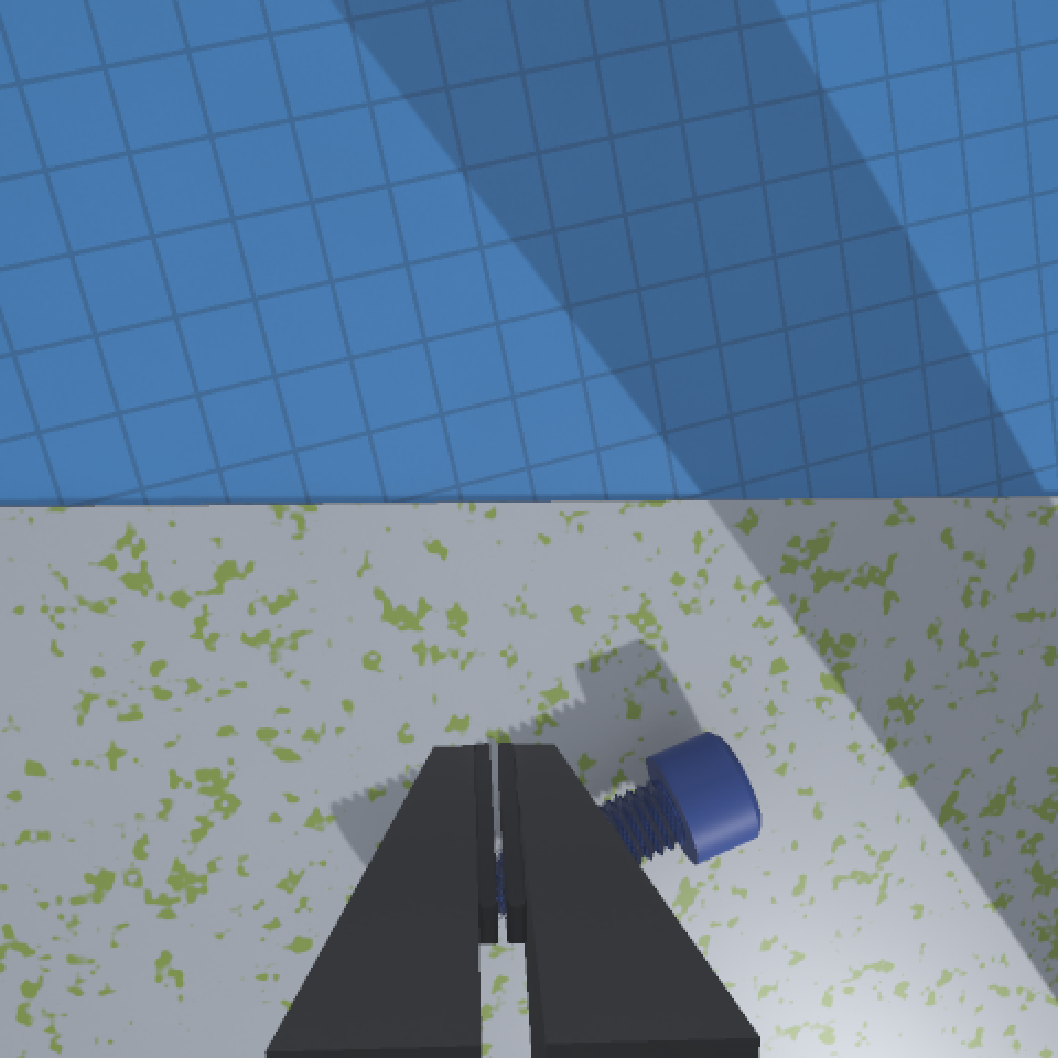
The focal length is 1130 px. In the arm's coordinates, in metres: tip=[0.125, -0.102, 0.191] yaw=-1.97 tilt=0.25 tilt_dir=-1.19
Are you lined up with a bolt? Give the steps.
Bolt: pixel (682, 805)
Where the gripper would land: (397, 570)
Offset right in the picture ≈ 0.055 m
Offset up in the picture ≈ -0.048 m
Picture right, in the arm's axes = (cos(yaw), sin(yaw)) = (cos(-1.97), sin(-1.97)) = (-0.389, -0.921)
Picture up, in the arm's axes = (-sin(yaw), cos(yaw)) = (0.921, -0.389)
Move = offset right × picture right + offset up × picture up = 0.055 × (-0.389, -0.921) + (-0.048) × (0.921, -0.389) = (-0.066, -0.032) m
Target = tip + move = (0.125, -0.102) + (-0.066, -0.032) = (0.059, -0.134) m
Distance to move = √((-0.066)² + (-0.032)²) = 0.073 m
Lined up (within 0.02 m)? 0.073 ≥ 0.02, so no
